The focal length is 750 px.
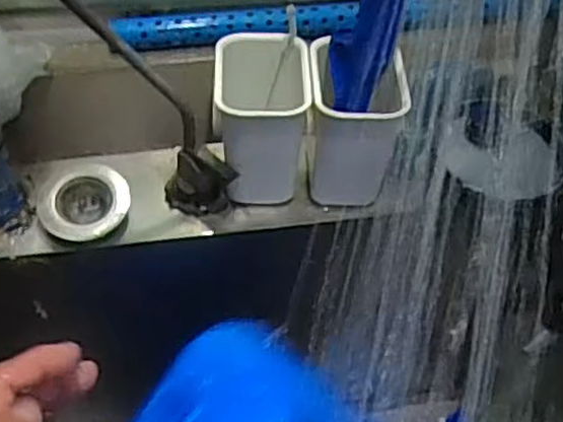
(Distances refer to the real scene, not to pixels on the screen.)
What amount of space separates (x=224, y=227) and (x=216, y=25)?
18.0cm

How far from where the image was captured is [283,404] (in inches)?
17.12

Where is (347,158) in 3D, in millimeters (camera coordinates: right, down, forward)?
(55, -44, 628)

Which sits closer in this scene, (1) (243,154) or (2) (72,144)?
(1) (243,154)

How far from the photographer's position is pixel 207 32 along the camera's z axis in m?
0.658

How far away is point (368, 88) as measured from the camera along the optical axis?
60.8cm

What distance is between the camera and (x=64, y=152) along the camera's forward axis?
2.147 feet

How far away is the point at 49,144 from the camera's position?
646 mm

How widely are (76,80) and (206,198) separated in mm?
153

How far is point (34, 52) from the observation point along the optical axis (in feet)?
1.949

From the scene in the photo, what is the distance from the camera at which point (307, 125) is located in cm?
58.4

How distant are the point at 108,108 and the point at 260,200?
163mm

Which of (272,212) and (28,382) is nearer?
(28,382)

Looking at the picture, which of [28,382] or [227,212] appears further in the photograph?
[227,212]

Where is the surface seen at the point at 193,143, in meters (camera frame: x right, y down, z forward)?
(-0.072, -0.055, 0.605)

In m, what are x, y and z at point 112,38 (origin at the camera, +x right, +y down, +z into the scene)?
(-0.117, -0.120, 0.517)

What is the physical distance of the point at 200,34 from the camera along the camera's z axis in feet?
2.152

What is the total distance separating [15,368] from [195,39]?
0.372 m

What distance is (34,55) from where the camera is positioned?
593mm

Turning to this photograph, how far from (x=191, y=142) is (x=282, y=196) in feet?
0.291

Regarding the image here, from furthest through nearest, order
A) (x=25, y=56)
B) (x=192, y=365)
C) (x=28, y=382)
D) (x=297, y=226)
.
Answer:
(x=297, y=226) > (x=25, y=56) > (x=192, y=365) > (x=28, y=382)

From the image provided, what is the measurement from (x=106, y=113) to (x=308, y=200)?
197mm

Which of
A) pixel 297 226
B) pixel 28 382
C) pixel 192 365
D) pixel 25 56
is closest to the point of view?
pixel 28 382
